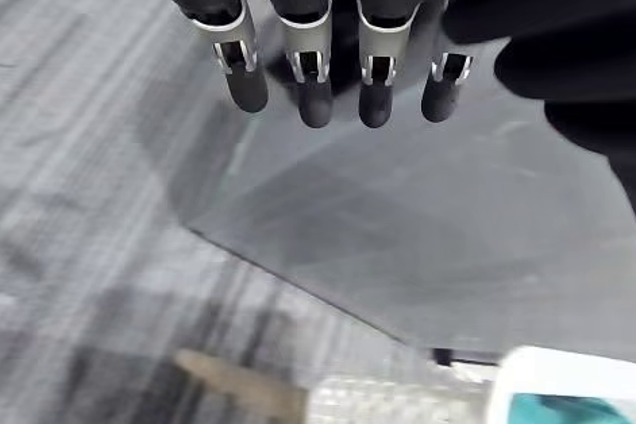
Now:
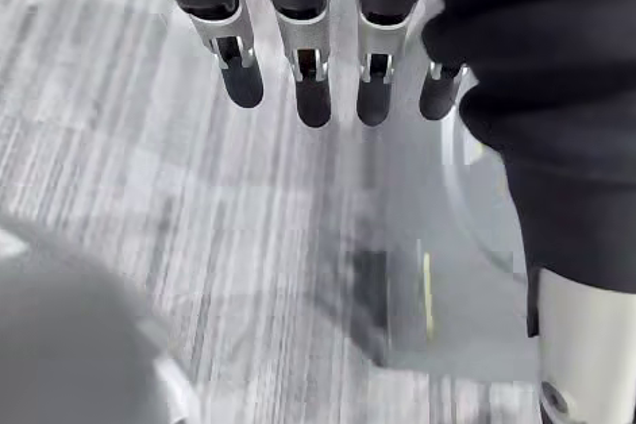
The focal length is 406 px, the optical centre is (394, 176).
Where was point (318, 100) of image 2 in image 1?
on the gripper
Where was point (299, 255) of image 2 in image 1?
[148, 100]
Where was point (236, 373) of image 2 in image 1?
[30, 160]
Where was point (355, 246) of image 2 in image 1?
[209, 120]
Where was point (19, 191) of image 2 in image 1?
out of view
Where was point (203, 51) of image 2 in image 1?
out of view
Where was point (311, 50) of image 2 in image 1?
on the gripper
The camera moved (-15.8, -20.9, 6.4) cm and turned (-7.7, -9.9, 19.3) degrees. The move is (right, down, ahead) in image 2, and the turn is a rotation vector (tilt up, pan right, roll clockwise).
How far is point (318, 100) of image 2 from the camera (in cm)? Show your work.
Same point in image 1: it moves with the camera, so can't triangulate
Estimated depth: about 15.6 cm
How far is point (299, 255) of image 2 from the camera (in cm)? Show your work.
Same point in image 1: (148, 100)
Lens distortion: small
Corrected for the turn = (148, 100) rotated by (7.7, 9.9, -19.3) degrees = (212, 122)
Parallax in y = 122 - 255 = -133 px
Pixels from centre = 122 - 176 = -54 px
Depth = (focal length * move down - pixels from centre * move ahead) / parallax = (406 * (-20.9) - (-54) * 6.4) / (-133) = (-8485.4 - (-345.6)) / (-133) = -8139.8 / (-133) = 61.2 cm
